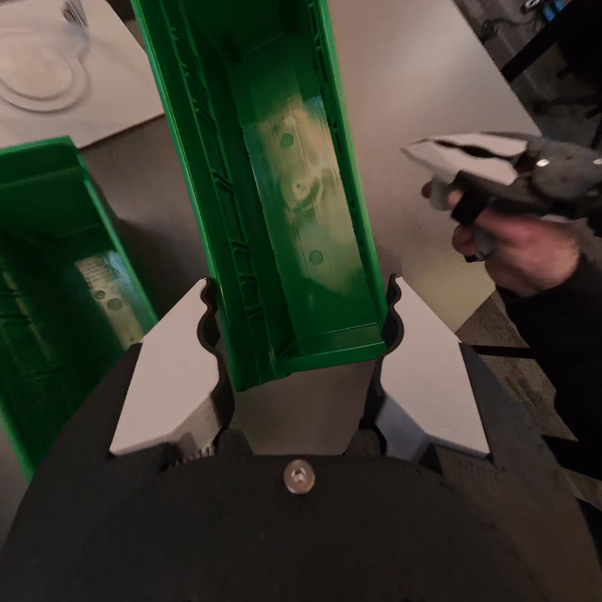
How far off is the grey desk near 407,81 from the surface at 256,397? about 20.8 inches
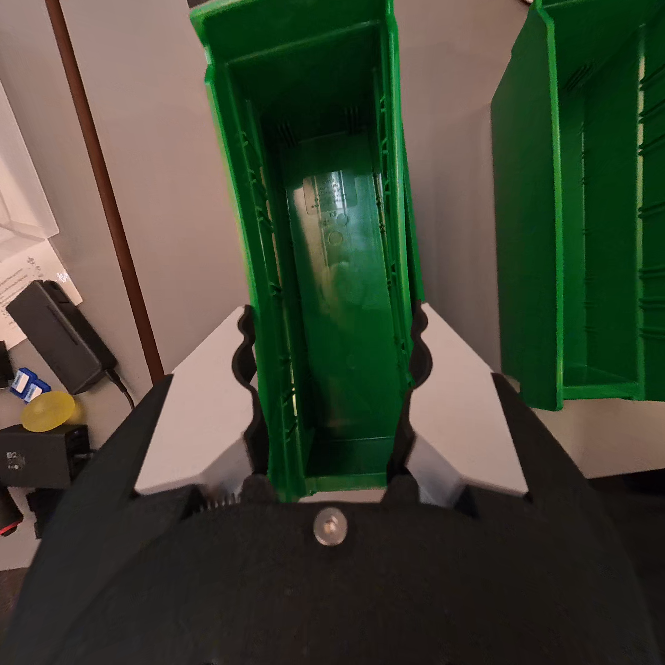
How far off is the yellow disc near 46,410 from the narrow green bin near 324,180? about 15.7 inches
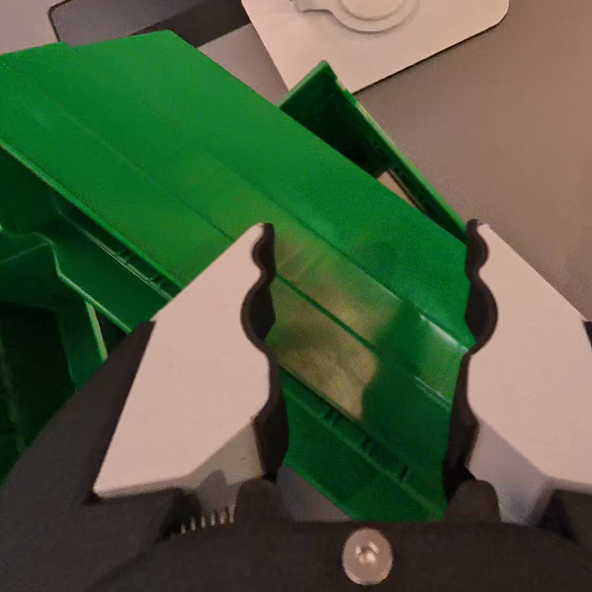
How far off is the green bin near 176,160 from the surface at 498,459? about 5.9 inches
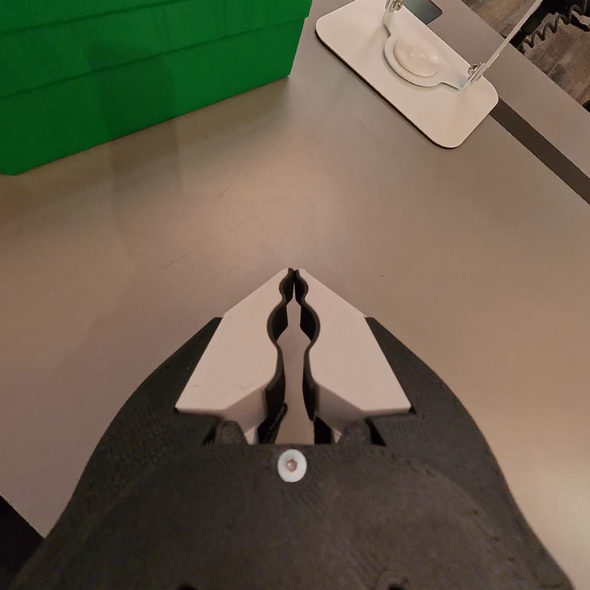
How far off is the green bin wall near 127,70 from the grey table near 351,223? about 7.7 inches
